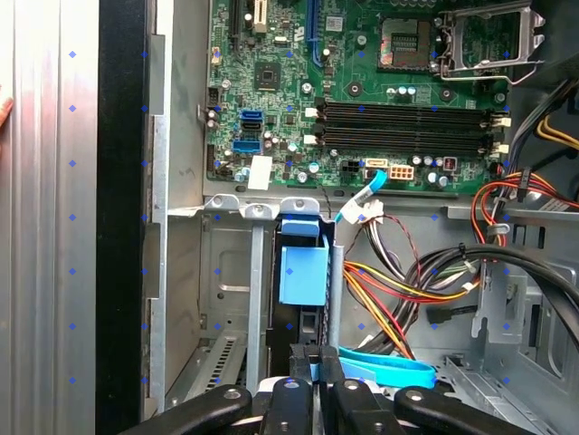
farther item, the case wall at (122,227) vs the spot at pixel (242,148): the spot at pixel (242,148)
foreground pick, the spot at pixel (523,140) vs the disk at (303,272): the disk at (303,272)
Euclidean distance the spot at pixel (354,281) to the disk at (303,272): 4.4in
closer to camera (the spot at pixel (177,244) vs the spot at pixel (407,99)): the spot at pixel (177,244)
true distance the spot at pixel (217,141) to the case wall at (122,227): 6.7in
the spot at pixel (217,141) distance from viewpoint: 11.8in
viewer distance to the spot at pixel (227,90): 11.6in
